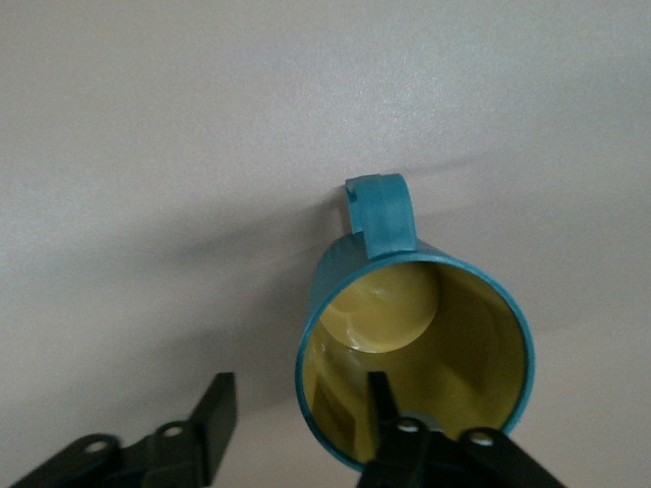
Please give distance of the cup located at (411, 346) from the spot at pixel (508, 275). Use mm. 68 millimetres
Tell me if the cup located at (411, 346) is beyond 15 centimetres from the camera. yes
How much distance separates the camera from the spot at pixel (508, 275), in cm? 22.1 centimetres
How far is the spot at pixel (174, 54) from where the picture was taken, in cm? 19.8 centimetres
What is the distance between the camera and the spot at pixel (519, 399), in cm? 13.5 centimetres
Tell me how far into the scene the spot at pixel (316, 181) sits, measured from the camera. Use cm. 21.0 centimetres
